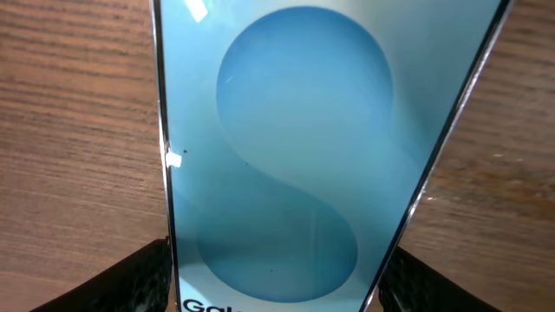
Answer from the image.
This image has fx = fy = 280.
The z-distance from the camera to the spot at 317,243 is 82 mm.
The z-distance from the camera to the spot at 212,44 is 61 mm.
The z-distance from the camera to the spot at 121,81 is 75 mm.
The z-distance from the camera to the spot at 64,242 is 108 mm.
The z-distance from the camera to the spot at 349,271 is 87 mm.
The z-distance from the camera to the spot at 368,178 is 73 mm.
